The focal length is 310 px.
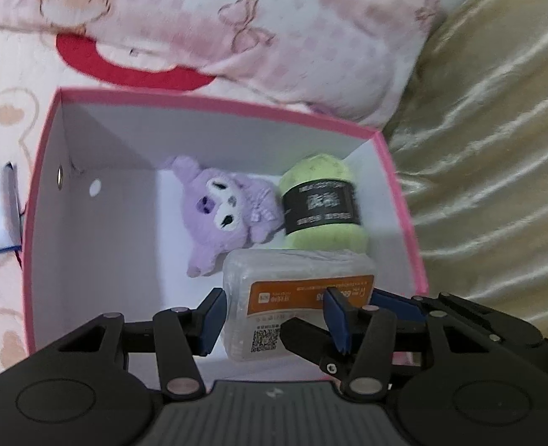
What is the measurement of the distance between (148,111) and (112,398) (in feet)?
0.658

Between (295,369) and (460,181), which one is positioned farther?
(460,181)

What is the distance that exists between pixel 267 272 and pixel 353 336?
0.174ft

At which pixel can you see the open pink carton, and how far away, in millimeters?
(39, 216), 148 millimeters

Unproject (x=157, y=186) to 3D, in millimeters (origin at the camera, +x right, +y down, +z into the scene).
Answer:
(-110, -34, 279)

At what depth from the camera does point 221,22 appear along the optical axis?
29.0 cm

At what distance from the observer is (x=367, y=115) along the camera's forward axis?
1.413 ft

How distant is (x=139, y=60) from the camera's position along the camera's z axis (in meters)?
0.312

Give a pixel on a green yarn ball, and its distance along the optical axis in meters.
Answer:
(323,203), 0.271 meters

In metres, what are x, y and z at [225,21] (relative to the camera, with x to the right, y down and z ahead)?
(-0.054, -0.221, 0.290)

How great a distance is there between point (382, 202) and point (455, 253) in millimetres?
373

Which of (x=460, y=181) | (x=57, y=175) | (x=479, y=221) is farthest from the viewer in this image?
(x=460, y=181)

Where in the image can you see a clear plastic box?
(298, 295)

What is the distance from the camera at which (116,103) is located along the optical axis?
7.33 inches

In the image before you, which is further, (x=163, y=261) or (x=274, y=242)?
(x=274, y=242)

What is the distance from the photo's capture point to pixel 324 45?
0.323 metres

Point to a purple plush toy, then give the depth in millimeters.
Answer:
(223, 212), 260 millimeters

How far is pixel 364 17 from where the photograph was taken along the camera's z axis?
307mm

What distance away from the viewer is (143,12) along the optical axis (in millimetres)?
270

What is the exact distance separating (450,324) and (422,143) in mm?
699

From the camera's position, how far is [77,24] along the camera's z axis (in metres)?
0.257
